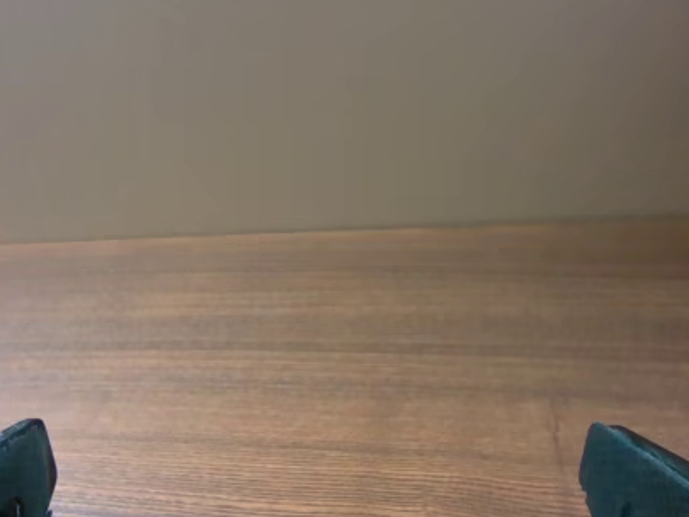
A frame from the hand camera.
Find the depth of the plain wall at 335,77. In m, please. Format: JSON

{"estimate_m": 0.552}

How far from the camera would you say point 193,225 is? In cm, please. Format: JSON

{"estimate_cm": 65.8}

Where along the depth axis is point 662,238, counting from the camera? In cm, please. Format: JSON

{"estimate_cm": 55.0}

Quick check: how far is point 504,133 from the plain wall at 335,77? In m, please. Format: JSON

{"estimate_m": 0.181}

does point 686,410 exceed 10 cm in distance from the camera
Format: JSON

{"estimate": true}

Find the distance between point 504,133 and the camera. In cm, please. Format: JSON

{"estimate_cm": 56.4}

